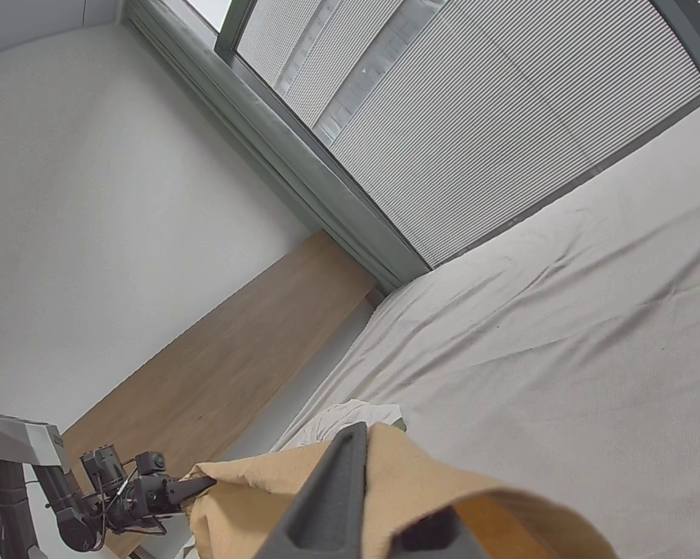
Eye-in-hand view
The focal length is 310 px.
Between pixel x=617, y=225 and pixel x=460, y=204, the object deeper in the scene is pixel x=460, y=204.
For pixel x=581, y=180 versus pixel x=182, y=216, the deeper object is pixel x=182, y=216.
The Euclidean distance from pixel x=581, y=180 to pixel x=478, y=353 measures 80.3 centimeters.
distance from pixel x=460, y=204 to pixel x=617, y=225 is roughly 75.2 centimeters
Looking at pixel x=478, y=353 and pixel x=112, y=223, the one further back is pixel x=112, y=223.
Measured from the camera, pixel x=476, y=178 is 112.7 centimeters away.
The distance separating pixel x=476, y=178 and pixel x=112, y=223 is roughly 146.4 centimeters.
